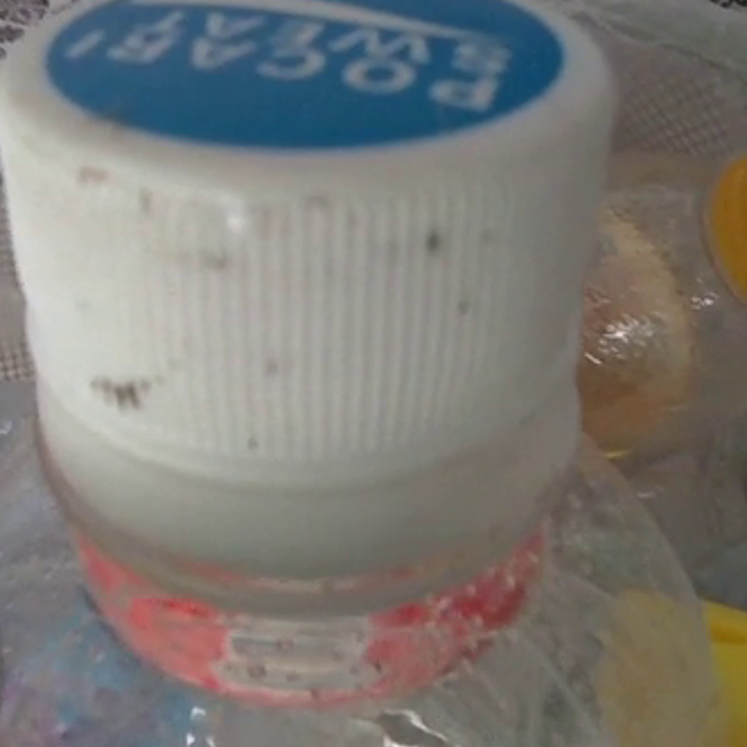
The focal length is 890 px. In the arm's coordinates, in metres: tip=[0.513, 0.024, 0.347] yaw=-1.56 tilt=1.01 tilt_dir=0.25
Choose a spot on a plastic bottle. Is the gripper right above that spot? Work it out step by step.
Plastic bottle: pixel (296, 267)
Spot straight below the gripper: (302, 636)
Gap right in the image ~ 0.018 m
Gap up in the image ~ 0.013 m
Image right, in the arm's axes = (cos(yaw), sin(yaw)) = (cos(-1.56), sin(-1.56)) = (0.011, -1.000)
Image up, in the arm's axes = (-sin(yaw), cos(yaw)) = (1.000, 0.011)
Move = gap right * image right + gap up * image up = 0.018 * (0.011, -1.000) + 0.013 * (1.000, 0.011) = (0.013, -0.018) m
Target = tip + move = (0.513, 0.024) + (0.013, -0.018) = (0.526, 0.006) m
Length of the move = sqrt(0.013**2 + (-0.018)**2) = 0.022 m
Lined up (within 0.02 m)? 0.022 >= 0.02, so no
